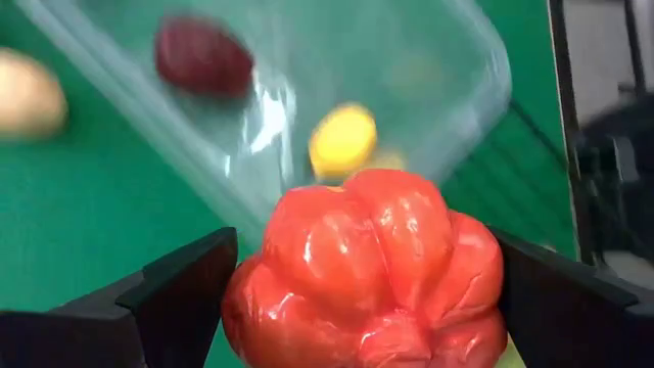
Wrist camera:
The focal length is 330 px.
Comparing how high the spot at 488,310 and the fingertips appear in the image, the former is lower.
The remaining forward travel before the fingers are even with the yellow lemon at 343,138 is 0.18 m.
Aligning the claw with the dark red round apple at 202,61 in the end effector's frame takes 0.11 m to the left and 0.06 m up.
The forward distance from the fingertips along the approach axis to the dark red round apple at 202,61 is 0.17 m.
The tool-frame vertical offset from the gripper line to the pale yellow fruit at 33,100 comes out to 0.03 m up.
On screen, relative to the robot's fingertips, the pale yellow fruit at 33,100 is higher.
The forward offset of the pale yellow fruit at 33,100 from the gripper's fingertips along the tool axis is 0.14 m.
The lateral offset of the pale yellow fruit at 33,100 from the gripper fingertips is 0.22 m to the left.
